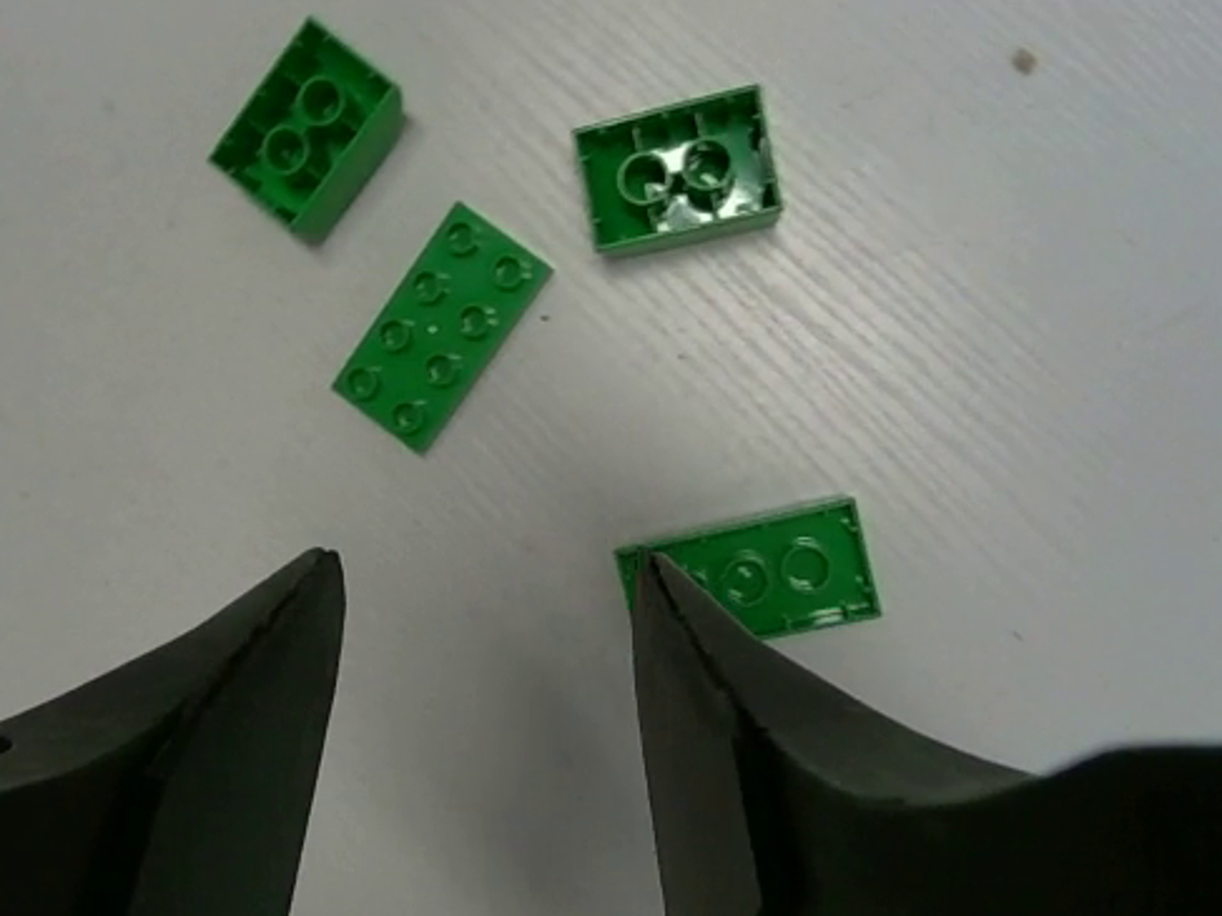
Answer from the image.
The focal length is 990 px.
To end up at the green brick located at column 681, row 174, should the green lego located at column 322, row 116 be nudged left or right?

Right

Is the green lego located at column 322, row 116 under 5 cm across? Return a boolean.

True

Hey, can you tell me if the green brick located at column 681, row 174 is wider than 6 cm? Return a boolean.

False

